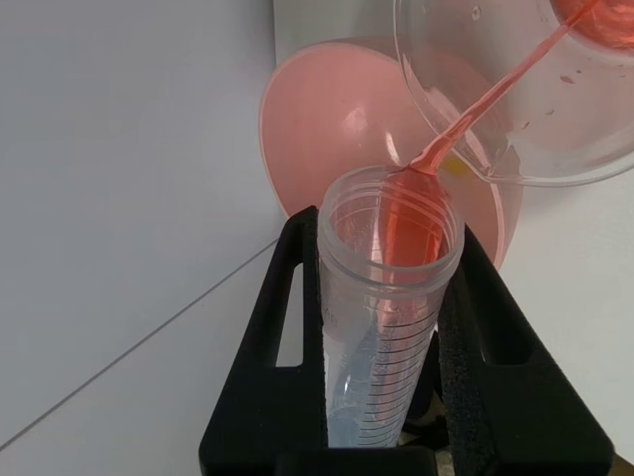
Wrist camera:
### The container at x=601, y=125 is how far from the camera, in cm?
20.6

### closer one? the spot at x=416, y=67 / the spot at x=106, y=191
spot at x=416, y=67

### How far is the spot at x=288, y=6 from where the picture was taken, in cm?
29.9

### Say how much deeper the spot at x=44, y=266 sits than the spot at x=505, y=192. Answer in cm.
9.7

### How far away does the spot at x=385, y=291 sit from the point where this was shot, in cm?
9.7

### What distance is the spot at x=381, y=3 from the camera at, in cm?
25.1

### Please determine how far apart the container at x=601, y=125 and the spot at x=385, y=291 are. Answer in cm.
17.0

